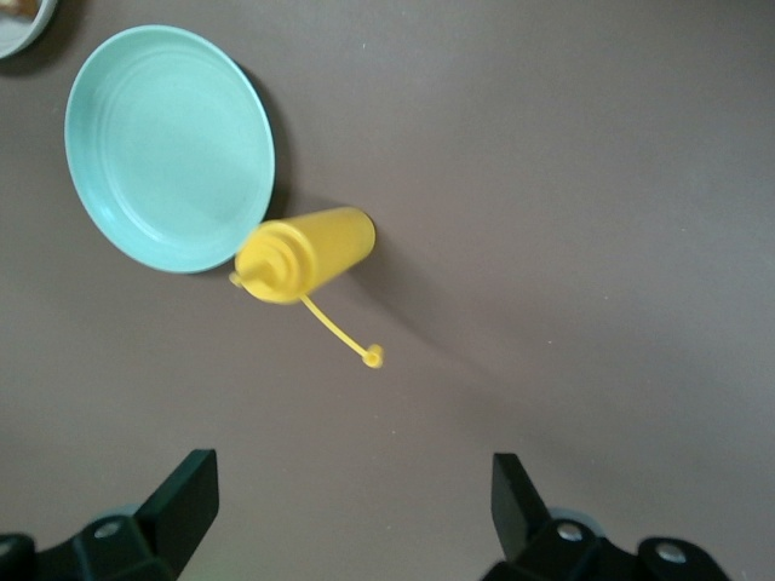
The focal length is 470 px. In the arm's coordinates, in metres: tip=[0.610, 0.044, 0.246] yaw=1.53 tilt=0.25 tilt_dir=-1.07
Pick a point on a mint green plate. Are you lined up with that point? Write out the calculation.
Mint green plate: at (171, 150)
Spot straight below the gripper: (437, 294)
Error right in the picture ≈ -0.234 m
Error up in the picture ≈ 0.123 m
Picture right, in the arm's axes = (cos(yaw), sin(yaw)) = (cos(1.53), sin(1.53)) = (0.041, 0.999)
Picture up, in the arm's axes = (-sin(yaw), cos(yaw)) = (-0.999, 0.041)
Move = error right · picture right + error up · picture up = -0.234 · (0.041, 0.999) + 0.123 · (-0.999, 0.041) = (-0.132, -0.229) m
Target = tip + move = (0.610, 0.044) + (-0.132, -0.229) = (0.478, -0.185) m
Length of the move = √((-0.132)² + (-0.229)²) = 0.264 m
Lined up (within 0.02 m)? 0.264 ≥ 0.02, so no
